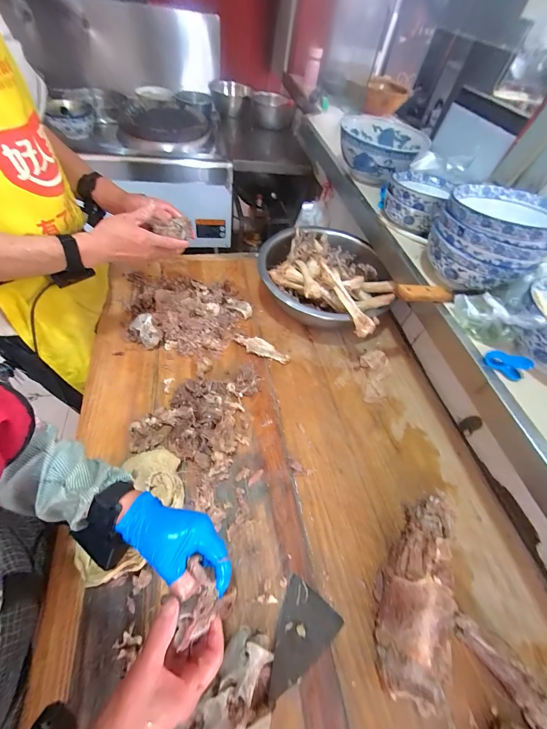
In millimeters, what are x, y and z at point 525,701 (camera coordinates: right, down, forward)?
(329, 445, 392)

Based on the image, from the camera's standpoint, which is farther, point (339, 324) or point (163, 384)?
point (339, 324)

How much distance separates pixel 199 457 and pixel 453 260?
1.915 feet

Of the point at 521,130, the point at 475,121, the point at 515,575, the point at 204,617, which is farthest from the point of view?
the point at 475,121

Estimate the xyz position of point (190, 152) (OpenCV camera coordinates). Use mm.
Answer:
(-354, -890, 1182)

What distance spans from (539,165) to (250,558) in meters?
0.879

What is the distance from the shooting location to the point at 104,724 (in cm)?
22.7

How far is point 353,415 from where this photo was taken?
0.628 metres

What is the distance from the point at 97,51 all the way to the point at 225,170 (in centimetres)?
86.5

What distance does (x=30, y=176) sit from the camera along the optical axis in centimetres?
41.9

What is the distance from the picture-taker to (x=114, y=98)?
4.611 ft

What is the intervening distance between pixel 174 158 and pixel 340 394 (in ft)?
3.943

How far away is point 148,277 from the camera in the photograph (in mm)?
780

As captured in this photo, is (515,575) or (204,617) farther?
(515,575)

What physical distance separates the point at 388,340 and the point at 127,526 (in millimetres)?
699

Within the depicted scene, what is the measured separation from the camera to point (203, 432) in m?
0.532

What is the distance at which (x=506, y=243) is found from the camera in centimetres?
46.9

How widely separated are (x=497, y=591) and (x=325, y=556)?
11.04 inches

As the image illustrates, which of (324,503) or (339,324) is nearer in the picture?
(324,503)

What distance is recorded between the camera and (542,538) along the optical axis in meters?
0.509

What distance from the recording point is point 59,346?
55.8 cm

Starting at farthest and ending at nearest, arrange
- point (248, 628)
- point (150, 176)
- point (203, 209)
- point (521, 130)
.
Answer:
point (203, 209) > point (150, 176) > point (521, 130) > point (248, 628)

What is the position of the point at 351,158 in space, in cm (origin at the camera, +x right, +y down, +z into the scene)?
(20.8, -56.0, 78.5)
